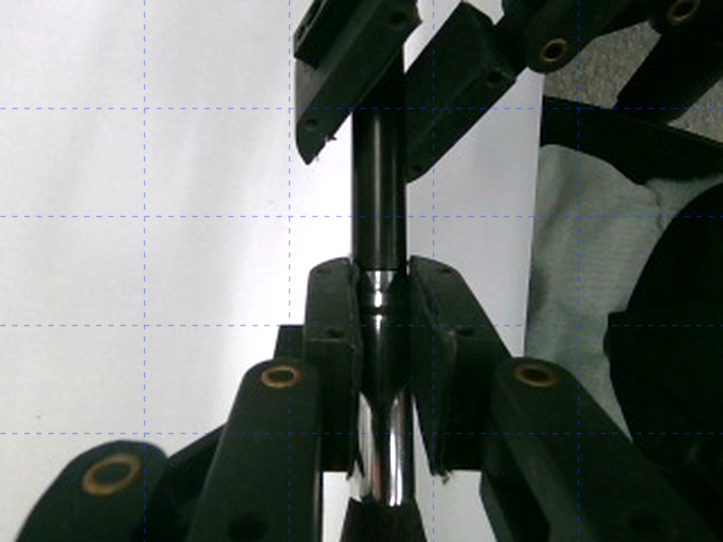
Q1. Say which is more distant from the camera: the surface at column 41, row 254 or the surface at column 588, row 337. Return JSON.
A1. {"estimate": "surface at column 588, row 337"}

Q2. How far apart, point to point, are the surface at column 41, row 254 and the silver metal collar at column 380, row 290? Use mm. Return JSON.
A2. {"estimate_mm": 161}

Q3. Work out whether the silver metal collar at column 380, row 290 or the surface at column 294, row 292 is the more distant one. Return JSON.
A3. {"estimate": "surface at column 294, row 292"}

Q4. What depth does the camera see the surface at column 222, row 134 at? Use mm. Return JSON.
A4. {"estimate_mm": 205}

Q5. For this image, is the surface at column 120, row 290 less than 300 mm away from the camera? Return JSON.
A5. {"estimate": true}

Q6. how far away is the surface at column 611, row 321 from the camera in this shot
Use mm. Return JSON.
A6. {"estimate_mm": 359}

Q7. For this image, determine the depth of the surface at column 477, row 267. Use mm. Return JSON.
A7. {"estimate_mm": 207}

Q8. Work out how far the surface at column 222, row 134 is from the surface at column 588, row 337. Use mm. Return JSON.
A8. {"estimate_mm": 290}

